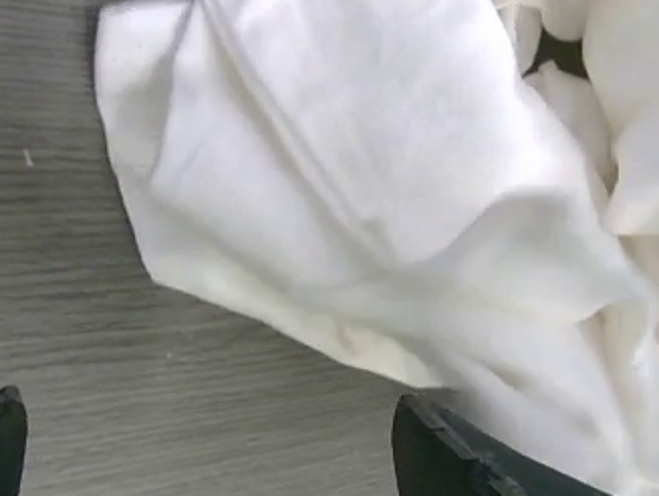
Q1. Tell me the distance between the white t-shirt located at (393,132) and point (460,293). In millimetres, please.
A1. 45

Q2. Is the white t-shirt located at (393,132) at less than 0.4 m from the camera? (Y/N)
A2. Y

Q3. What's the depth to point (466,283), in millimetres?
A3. 209

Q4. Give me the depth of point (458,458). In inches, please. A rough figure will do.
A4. 4

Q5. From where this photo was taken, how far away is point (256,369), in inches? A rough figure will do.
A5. 10

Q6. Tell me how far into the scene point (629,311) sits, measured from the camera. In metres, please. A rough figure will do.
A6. 0.24

